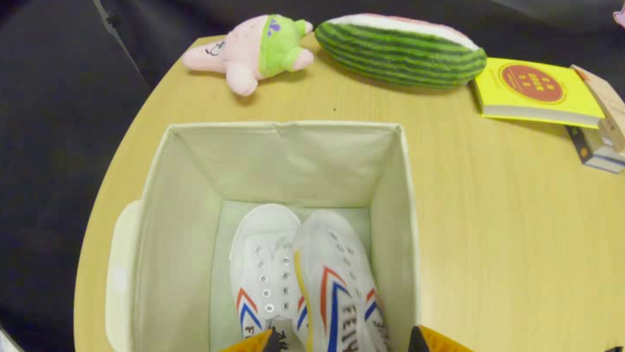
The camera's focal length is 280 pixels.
| range to the surface at (522, 338) | 195 mm. |
| the surface at (192, 109) distance to camera | 355 mm. |
| the surface at (355, 189) depth estimate | 247 mm. |
| the surface at (490, 349) depth from viewpoint | 194 mm. |
| line length the surface at (206, 211) to the surface at (192, 109) | 192 mm. |
| the surface at (435, 275) camera distance | 247 mm. |
